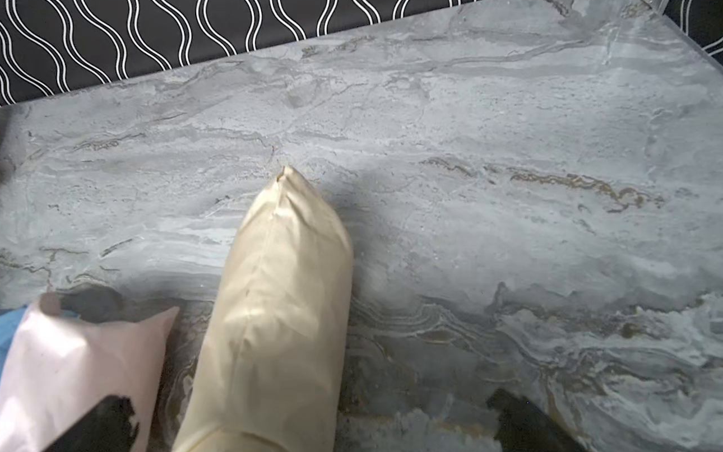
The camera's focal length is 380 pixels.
the cream sleeve located at x=283, y=293 depth estimate - 14.9 cm
the point at x=231, y=3/the point at x=406, y=415 farther from lens - The point at x=231, y=3
the point at x=449, y=46 depth - 33.2 cm
